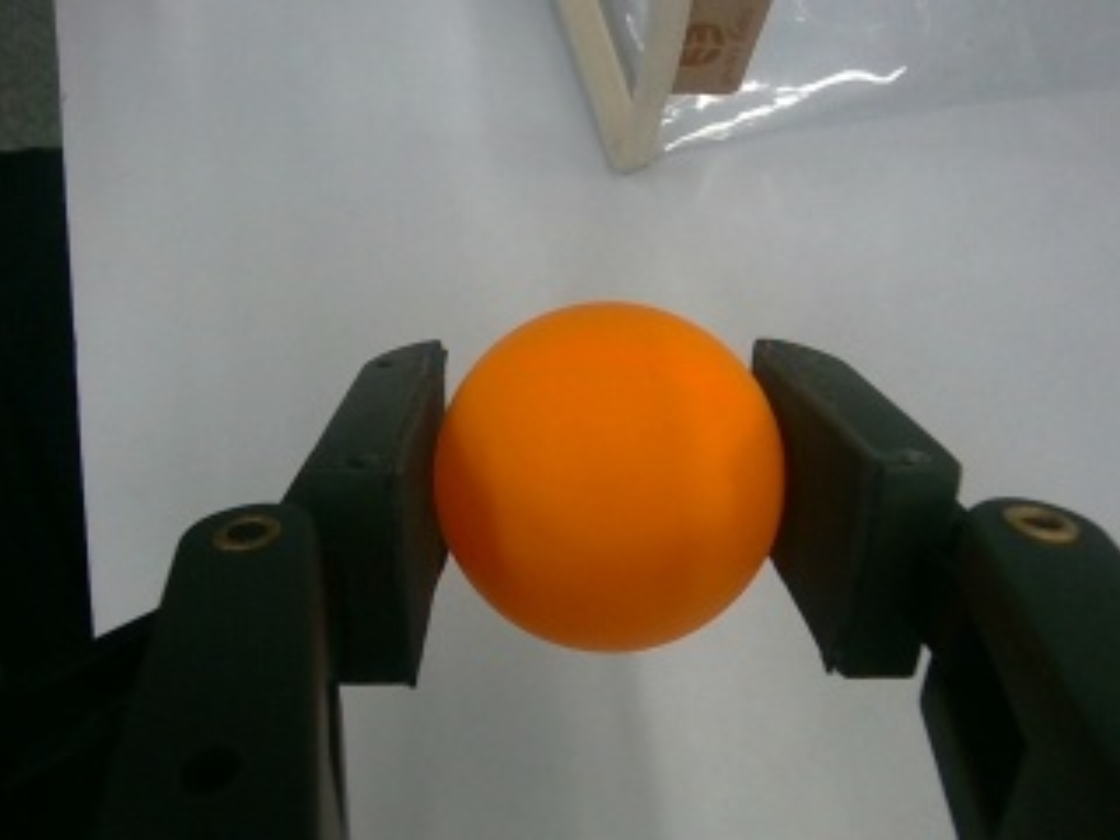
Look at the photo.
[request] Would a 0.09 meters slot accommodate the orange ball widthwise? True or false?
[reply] true
